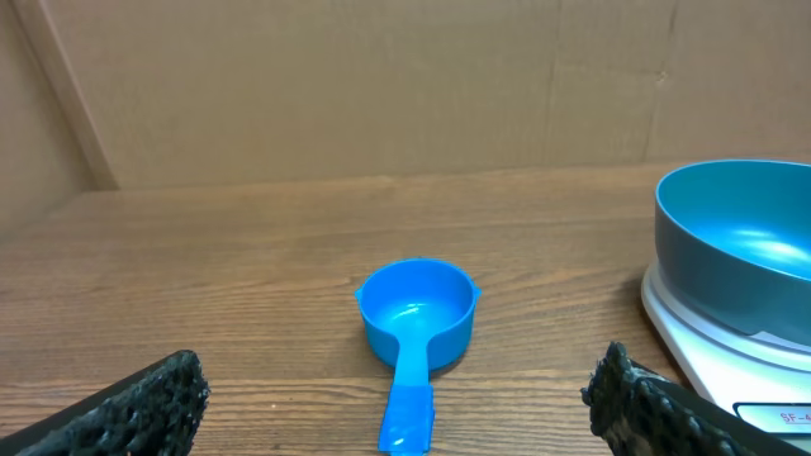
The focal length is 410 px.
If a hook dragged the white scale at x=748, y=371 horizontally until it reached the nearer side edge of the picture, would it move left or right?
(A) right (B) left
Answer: A
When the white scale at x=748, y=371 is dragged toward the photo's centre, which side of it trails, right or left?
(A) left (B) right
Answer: B
